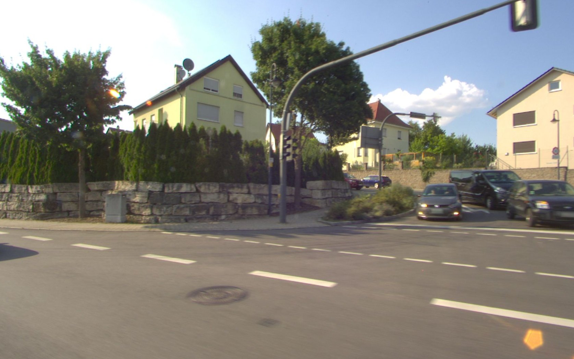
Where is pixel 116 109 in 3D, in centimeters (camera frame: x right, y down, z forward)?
(-785, -309, 1551)

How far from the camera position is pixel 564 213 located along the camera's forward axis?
406 inches

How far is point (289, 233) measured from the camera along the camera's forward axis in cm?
1072

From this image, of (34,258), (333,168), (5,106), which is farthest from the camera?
(333,168)

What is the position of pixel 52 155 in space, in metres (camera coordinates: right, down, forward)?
(-12.27, -1.21, 17.62)

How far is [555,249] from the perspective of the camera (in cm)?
779

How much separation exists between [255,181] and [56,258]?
9.75 m

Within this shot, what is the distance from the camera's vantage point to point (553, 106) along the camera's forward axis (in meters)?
32.1

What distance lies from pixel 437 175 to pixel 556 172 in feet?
35.2

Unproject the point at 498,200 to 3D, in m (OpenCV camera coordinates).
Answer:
(10.31, 0.98, 16.48)

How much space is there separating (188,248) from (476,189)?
16151 millimetres

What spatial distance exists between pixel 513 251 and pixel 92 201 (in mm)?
17788

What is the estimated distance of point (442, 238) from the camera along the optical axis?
9.46 meters

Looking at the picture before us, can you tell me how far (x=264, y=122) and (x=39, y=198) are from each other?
23116 millimetres

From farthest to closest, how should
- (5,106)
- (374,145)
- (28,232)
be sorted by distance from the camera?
(374,145)
(5,106)
(28,232)

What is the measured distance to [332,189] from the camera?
1996cm

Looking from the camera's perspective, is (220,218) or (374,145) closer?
(220,218)

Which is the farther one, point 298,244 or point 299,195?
point 299,195

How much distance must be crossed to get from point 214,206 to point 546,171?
29235 millimetres

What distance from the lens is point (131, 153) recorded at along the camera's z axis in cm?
1621

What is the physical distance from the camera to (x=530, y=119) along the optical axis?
33.4 metres

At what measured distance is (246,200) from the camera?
15.5 m

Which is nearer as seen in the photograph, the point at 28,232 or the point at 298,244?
the point at 298,244
